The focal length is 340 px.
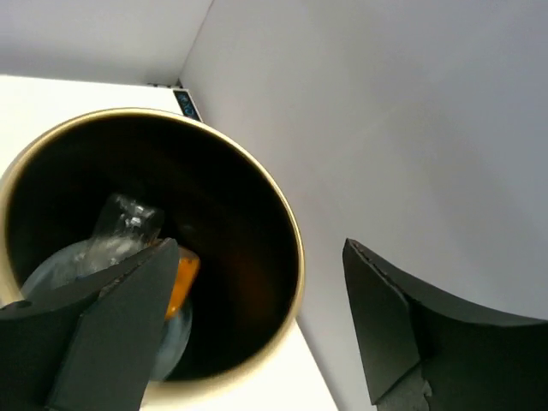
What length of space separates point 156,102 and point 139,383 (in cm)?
63.0

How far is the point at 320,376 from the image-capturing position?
1.835ft

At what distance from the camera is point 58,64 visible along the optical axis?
566 millimetres

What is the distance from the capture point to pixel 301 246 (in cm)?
30.1

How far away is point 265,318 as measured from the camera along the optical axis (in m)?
0.288

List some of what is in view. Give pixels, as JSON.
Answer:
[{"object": "clear bottle", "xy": [121, 229]}]

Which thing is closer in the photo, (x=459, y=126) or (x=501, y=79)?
(x=501, y=79)

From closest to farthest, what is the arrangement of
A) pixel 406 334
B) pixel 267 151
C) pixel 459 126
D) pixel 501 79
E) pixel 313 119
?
pixel 406 334, pixel 501 79, pixel 459 126, pixel 313 119, pixel 267 151

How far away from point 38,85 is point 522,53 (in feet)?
2.116

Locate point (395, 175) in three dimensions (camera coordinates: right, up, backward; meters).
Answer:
(0.151, 0.045, -0.418)

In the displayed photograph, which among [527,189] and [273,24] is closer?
[527,189]

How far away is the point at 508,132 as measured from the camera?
1.070ft

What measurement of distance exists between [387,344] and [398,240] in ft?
1.180

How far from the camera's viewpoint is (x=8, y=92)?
49.4 cm

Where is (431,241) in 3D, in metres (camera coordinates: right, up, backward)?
(0.188, -0.037, -0.400)

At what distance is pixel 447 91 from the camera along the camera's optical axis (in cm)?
35.9

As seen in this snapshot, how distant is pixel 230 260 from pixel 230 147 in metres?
0.125

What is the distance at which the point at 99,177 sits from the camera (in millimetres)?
307
